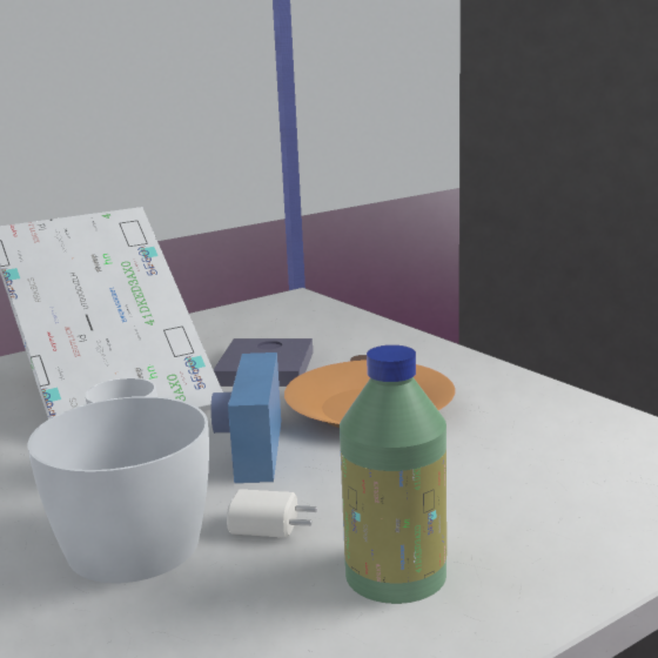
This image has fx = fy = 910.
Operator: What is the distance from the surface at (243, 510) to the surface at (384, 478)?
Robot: Approx. 143mm
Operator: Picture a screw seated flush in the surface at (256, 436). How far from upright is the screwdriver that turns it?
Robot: Approx. 90 degrees
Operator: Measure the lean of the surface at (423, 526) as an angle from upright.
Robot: Approx. 0 degrees
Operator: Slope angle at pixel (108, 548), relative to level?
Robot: Approx. 79 degrees
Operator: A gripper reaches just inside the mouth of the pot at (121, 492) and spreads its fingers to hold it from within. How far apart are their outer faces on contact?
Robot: Approx. 116mm
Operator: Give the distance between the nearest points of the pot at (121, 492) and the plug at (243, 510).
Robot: Approx. 16mm
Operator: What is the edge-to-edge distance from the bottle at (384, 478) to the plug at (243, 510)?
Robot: Approx. 39mm
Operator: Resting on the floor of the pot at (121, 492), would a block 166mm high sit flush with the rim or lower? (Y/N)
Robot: N
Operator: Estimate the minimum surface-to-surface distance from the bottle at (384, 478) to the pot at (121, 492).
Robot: Approx. 96mm
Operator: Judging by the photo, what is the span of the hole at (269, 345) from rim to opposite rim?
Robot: Approx. 28mm
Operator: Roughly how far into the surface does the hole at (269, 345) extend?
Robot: Approx. 3mm
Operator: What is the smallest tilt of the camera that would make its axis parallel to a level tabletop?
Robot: Approx. 18 degrees
